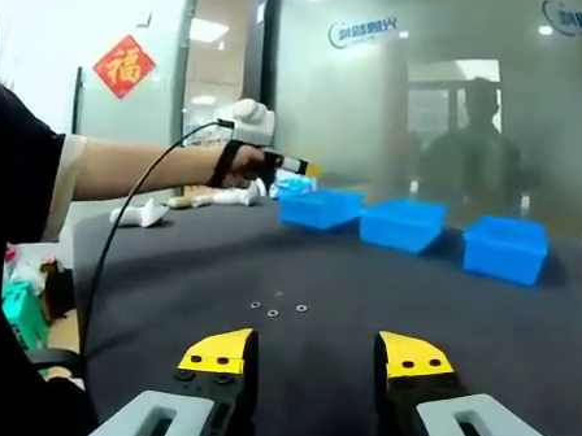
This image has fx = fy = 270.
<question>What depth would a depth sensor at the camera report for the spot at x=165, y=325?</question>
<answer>21.9 centimetres</answer>
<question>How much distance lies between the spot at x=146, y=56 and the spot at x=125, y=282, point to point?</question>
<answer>176.8 centimetres</answer>
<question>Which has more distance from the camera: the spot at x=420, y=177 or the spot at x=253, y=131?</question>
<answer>The spot at x=420, y=177</answer>
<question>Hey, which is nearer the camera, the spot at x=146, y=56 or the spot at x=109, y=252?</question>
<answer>The spot at x=109, y=252</answer>
